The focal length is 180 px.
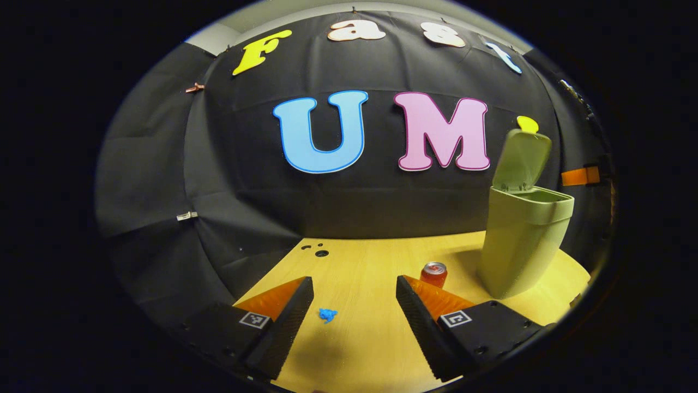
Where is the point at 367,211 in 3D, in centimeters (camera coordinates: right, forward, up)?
(6.9, 65.5, -4.1)

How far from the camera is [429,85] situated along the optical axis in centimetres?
43.0

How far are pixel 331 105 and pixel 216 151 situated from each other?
0.558m

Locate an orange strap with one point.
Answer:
(580, 176)

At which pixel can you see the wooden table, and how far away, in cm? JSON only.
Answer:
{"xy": [371, 256], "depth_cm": 60.1}

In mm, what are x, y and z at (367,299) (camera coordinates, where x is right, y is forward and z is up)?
(48, 383, -285)

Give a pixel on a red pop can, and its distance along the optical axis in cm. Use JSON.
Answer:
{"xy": [433, 274], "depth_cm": 31.2}

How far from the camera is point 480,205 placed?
0.557m

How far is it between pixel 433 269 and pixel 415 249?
295 millimetres

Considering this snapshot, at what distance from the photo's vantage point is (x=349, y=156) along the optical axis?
57.1cm

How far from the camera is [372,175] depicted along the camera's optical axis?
1.946 feet

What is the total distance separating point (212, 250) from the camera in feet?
1.876

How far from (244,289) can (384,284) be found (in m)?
0.690

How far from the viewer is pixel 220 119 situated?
1.826ft

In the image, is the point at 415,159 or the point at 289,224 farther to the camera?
the point at 289,224

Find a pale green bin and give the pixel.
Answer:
(518, 245)

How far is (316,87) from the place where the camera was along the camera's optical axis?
0.492m

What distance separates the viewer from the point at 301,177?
0.629 m

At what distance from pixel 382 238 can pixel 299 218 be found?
36.7cm

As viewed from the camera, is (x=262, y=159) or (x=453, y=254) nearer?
(x=453, y=254)

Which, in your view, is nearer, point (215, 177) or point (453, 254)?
point (453, 254)

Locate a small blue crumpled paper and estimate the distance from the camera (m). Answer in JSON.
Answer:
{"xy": [328, 315], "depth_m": 0.328}
